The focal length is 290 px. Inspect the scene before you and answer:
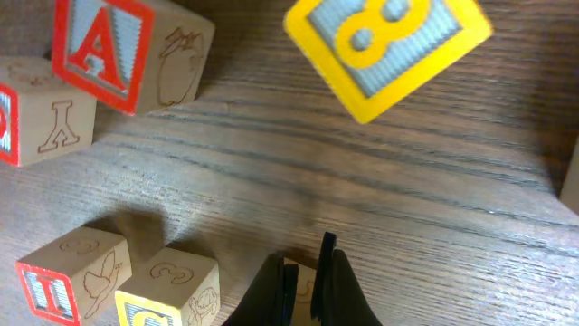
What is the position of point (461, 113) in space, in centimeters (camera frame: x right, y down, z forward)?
(5.3, -1.5, 8.8)

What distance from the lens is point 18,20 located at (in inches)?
4.77

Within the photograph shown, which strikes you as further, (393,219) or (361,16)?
(393,219)

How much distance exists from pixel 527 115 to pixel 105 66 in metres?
0.12

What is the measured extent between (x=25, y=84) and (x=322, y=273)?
11.5 centimetres

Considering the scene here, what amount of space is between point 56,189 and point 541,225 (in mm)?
205

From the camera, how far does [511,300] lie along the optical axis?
0.10 m

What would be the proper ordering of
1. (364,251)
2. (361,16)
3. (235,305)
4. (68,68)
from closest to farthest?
(361,16) < (68,68) < (364,251) < (235,305)

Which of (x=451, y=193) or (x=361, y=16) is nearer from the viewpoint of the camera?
(x=361, y=16)

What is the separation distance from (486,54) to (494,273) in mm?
73

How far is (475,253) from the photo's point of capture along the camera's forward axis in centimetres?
10.0

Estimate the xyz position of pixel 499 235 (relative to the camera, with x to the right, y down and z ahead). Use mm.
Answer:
(70, 24, 96)

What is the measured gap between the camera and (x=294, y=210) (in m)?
0.11

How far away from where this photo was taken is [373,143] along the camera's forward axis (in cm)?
9.8

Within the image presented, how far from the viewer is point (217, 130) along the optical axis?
112mm

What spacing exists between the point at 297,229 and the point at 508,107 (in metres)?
0.08

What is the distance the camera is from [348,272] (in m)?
0.08

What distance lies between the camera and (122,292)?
112 millimetres

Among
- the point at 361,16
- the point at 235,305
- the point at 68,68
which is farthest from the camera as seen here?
the point at 235,305

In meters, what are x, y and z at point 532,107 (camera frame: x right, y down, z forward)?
(0.070, -0.016, 0.083)

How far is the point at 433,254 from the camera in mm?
104

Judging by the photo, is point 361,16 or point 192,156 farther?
point 192,156

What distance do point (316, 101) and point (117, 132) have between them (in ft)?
0.29
